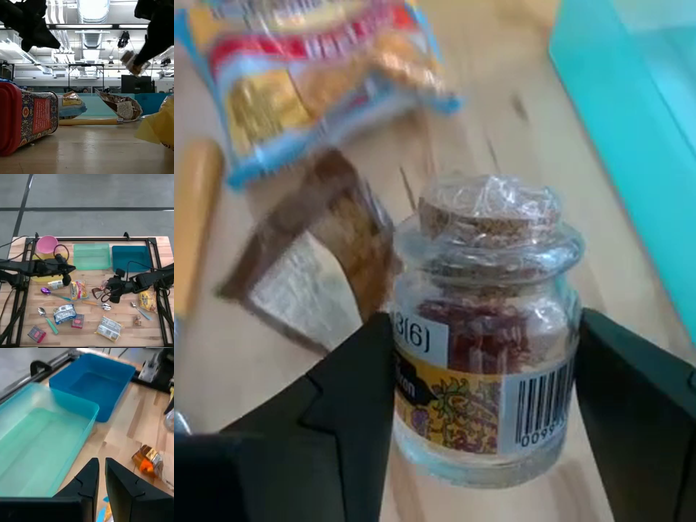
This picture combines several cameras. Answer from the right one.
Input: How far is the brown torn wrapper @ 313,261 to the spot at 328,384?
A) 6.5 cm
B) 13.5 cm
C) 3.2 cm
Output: B
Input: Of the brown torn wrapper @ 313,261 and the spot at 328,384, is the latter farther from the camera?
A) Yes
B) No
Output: B
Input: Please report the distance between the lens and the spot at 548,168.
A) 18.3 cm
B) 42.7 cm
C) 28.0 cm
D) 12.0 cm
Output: C
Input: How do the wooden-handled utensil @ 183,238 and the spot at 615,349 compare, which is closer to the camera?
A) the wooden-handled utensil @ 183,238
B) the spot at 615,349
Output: B
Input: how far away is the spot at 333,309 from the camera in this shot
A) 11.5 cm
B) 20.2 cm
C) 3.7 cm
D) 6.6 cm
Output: B
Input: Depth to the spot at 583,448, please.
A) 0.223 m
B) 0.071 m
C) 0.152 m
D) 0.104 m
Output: A
